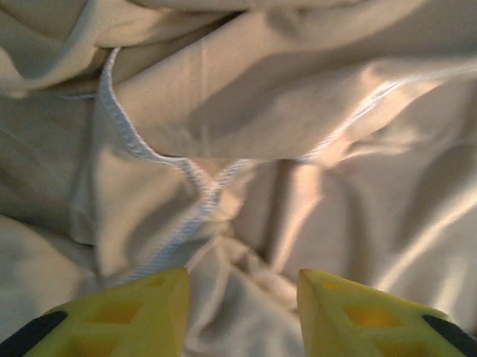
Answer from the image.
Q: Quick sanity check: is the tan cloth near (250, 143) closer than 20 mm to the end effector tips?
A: Nope
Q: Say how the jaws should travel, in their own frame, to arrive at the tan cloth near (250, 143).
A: 3 mm to the right / 31 mm up / 45 mm forward
